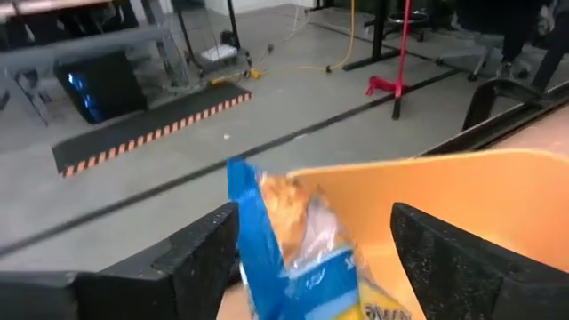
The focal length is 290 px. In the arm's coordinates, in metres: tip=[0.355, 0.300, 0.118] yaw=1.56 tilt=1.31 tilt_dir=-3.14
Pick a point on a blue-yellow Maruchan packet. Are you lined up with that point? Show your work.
Blue-yellow Maruchan packet: pixel (293, 253)
Spot straight below the gripper: (313, 239)
Error right in the image ~ -0.009 m
Error up in the image ~ -0.006 m
Image right, in the arm's axes = (cos(yaw), sin(yaw)) = (cos(1.56), sin(1.56)) = (0.011, 1.000)
Image up, in the arm's axes = (-sin(yaw), cos(yaw)) = (-1.000, 0.011)
Move = error right * image right + error up * image up = -0.009 * (0.011, 1.000) + (-0.006) * (-1.000, 0.011) = (0.006, -0.009) m
Goal = tip + move = (0.355, 0.300) + (0.006, -0.009) = (0.361, 0.291) m
Distance to move = sqrt(0.006**2 + (-0.009)**2) = 0.011 m
Lined up (within 0.02 m)? 0.011 < 0.02, so yes
